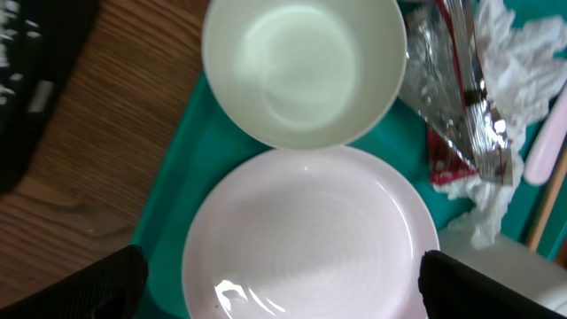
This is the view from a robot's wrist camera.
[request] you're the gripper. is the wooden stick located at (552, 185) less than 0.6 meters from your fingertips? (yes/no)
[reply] yes
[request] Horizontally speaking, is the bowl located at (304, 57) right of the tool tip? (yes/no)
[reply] yes
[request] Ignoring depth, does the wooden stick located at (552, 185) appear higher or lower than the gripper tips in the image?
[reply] higher
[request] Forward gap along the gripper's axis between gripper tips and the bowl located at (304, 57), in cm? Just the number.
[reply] 14.5
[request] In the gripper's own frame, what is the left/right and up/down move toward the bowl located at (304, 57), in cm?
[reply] right by 1.4, up by 4.8
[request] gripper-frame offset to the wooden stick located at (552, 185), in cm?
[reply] right by 21.6, down by 4.7, forward by 12.7
